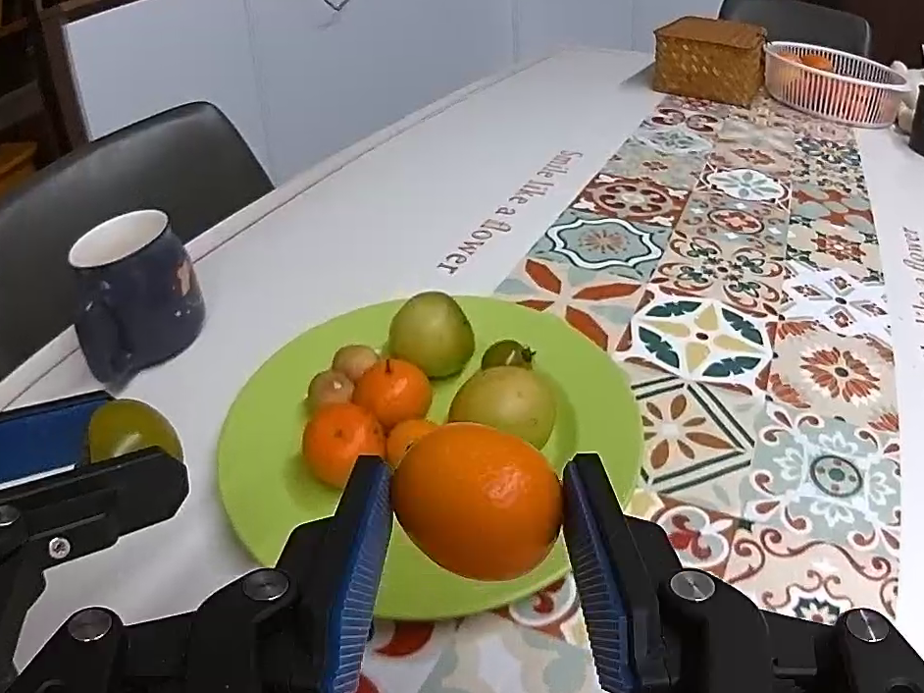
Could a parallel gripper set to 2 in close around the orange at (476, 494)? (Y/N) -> Y
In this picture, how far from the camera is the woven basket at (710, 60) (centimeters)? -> 79.1
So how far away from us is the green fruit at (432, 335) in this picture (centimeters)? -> 32.7
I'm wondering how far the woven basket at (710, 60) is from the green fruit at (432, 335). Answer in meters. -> 0.704
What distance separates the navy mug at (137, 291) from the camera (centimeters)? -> 34.7
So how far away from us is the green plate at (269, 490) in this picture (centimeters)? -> 27.8
